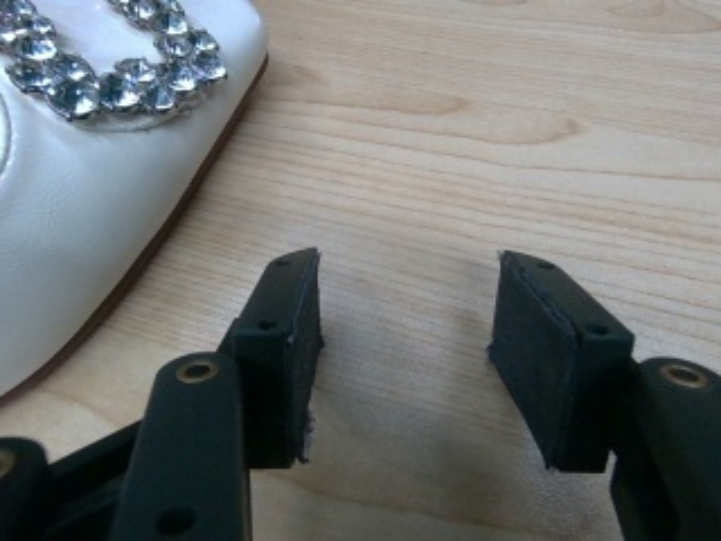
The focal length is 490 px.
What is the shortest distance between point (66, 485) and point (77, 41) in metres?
0.087

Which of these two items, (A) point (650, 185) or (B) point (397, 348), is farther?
(A) point (650, 185)

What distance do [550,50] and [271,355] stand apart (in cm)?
14.4

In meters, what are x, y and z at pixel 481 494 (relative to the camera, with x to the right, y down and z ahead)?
(0.024, 0.044, 0.095)

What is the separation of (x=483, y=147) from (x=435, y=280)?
0.151ft

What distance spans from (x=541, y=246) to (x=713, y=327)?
0.042 metres

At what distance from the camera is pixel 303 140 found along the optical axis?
0.142 m

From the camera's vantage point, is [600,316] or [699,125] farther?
[699,125]

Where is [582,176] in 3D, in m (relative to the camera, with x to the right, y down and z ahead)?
(0.061, -0.026, 0.134)

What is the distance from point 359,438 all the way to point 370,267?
0.041 meters

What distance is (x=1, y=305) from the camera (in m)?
0.087

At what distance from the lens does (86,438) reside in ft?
0.330

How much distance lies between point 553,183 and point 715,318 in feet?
0.165

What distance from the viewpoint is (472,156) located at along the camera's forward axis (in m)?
0.138

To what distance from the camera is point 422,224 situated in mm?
127

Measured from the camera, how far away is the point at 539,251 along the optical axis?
0.402 ft

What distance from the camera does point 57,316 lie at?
0.316 feet

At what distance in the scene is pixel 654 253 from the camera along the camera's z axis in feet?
0.400

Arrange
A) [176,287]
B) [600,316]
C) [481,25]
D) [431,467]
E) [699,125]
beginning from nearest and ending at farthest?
[600,316] → [431,467] → [176,287] → [699,125] → [481,25]

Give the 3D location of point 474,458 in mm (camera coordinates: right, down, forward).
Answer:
(23, 38, 99)

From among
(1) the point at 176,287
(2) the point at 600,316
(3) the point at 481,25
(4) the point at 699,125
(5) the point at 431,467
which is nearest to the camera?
(2) the point at 600,316

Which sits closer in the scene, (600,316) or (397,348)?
(600,316)

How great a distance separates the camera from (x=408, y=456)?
9.9 centimetres
